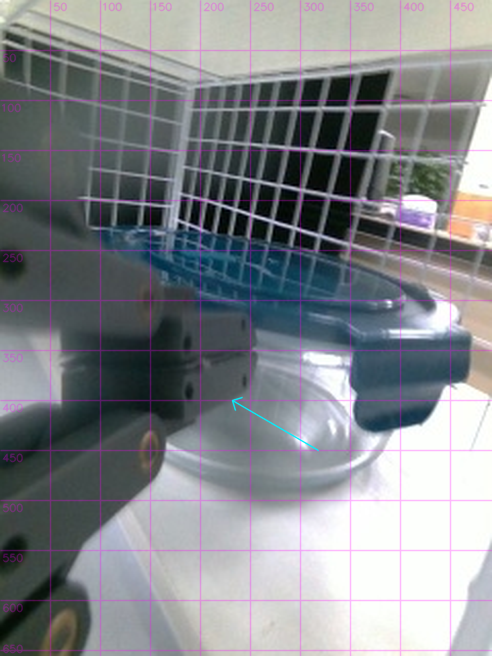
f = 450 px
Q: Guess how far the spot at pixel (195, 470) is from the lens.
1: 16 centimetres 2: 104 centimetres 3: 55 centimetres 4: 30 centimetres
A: 1
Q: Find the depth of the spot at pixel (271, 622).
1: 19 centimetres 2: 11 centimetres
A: 2
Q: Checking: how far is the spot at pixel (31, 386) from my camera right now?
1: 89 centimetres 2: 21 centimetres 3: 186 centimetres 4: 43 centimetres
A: 2
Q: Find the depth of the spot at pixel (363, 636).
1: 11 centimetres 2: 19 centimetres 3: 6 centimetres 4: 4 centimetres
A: 1
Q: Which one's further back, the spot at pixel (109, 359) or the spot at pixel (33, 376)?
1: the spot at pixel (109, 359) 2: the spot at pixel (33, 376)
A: 2
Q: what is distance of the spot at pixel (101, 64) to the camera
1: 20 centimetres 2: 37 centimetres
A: 2
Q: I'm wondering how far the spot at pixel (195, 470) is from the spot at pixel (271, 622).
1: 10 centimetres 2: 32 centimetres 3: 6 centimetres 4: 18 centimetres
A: 3
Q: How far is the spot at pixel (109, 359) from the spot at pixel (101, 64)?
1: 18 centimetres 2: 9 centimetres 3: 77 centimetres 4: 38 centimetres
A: 4
